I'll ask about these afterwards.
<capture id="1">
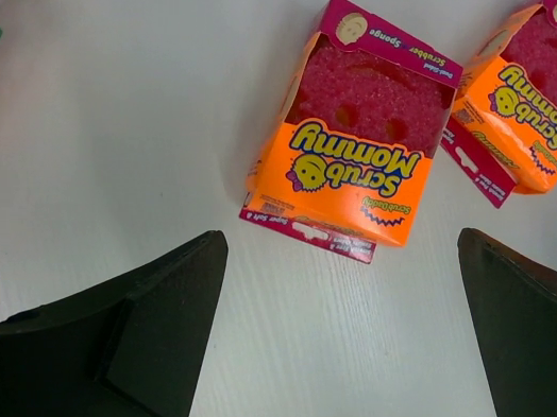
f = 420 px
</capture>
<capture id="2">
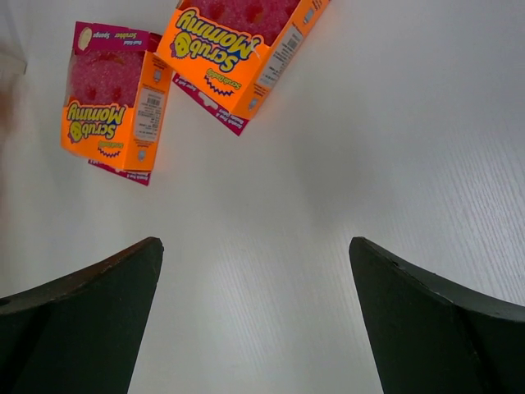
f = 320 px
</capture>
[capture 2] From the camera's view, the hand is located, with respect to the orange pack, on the right.
